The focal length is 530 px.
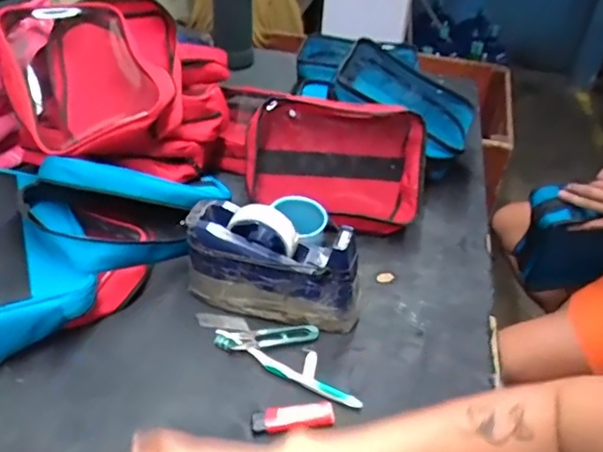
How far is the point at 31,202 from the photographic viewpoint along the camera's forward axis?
0.639 meters

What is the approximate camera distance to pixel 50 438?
498 mm

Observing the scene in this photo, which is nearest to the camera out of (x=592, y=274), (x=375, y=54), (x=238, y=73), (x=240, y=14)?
(x=375, y=54)

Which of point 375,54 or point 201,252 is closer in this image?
point 201,252

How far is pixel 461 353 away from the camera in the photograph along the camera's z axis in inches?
24.04

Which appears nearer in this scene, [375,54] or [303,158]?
[303,158]

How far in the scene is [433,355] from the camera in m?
0.607

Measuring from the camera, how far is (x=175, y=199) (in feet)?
2.220

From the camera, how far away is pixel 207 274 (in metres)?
0.622

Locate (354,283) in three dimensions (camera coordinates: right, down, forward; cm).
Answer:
(6.0, 6.6, 60.1)

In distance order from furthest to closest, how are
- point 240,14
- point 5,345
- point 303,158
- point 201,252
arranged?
point 240,14, point 303,158, point 201,252, point 5,345

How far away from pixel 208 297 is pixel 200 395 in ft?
0.448

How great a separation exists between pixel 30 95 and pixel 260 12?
1.440m

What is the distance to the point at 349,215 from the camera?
2.434ft

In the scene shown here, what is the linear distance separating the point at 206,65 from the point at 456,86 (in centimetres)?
57.2

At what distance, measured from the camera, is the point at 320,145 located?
769 mm

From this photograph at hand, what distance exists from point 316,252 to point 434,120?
43.6 centimetres

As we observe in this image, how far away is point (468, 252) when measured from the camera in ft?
2.495

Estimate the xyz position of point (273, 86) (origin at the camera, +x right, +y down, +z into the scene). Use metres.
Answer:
(-0.072, -0.355, 1.340)

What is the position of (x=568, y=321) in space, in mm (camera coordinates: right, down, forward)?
(466, 167, 922)

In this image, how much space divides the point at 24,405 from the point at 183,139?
39.5 centimetres

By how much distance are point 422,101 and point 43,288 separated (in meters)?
0.674

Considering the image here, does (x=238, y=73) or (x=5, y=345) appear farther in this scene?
(x=238, y=73)
